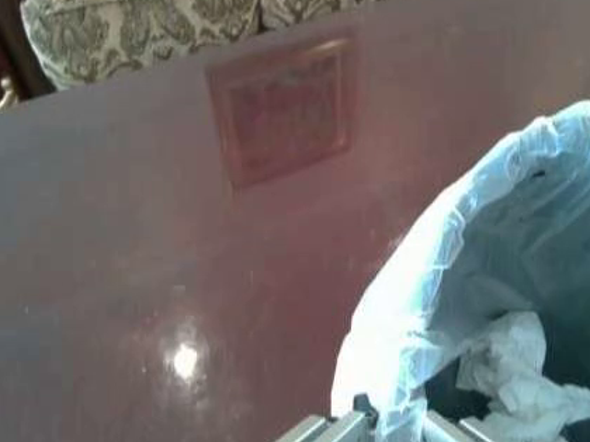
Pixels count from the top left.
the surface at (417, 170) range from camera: 63.7cm
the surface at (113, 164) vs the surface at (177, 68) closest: The surface at (113, 164)
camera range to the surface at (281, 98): 75.5cm
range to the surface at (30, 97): 119.5cm
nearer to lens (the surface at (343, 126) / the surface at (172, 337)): The surface at (172, 337)
